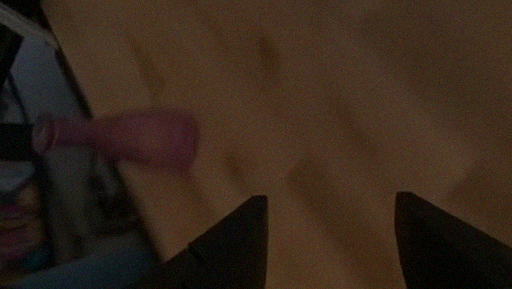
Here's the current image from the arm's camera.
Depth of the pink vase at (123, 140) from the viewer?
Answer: 0.402 meters
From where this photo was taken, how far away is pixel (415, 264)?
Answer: 0.088 meters
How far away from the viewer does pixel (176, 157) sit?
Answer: 0.436 meters
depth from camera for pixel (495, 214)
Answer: 0.259 meters
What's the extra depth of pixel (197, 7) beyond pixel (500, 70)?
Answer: 0.198 meters
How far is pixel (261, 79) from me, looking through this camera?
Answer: 0.395 meters
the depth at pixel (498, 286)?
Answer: 0.057 meters
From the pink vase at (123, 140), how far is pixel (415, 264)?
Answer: 0.354 meters
